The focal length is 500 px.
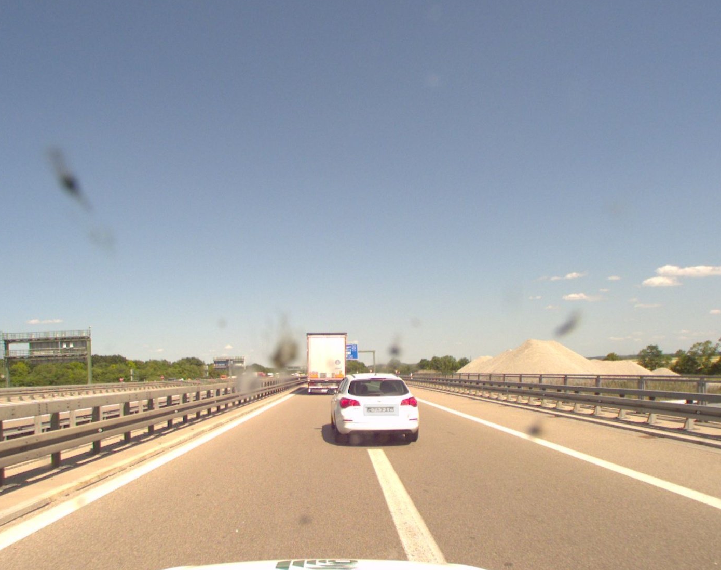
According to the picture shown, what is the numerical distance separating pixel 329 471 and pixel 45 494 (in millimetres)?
3842

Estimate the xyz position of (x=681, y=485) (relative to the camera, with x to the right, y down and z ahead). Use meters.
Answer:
(4.06, 2.54, 6.52)

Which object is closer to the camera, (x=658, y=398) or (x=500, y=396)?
(x=658, y=398)

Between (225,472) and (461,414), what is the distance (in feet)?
36.6

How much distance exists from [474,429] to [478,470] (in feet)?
18.1

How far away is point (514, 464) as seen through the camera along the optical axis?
26.2ft

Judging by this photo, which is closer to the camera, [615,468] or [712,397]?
[615,468]

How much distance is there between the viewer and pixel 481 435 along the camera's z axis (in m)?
11.5

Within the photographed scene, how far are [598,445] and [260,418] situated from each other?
33.4 ft

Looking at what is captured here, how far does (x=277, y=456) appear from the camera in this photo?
8572 millimetres

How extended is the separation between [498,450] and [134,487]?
6446mm

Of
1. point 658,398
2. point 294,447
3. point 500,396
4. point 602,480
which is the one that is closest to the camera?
point 602,480

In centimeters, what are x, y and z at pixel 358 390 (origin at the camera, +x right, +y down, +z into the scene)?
(-6, 199, 947)

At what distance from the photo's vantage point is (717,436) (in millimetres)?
10541

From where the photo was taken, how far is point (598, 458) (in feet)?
28.2

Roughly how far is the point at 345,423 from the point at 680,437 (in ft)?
23.2

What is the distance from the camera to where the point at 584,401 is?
15841mm

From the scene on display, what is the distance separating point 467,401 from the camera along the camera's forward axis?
2409 cm

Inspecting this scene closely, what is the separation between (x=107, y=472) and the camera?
685 cm

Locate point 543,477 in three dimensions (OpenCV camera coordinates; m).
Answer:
(2.53, 2.65, 6.94)

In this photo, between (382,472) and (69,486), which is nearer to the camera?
(69,486)

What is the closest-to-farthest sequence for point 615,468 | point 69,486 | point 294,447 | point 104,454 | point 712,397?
point 69,486 < point 615,468 < point 104,454 < point 294,447 < point 712,397

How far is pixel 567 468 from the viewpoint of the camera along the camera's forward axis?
7648 millimetres
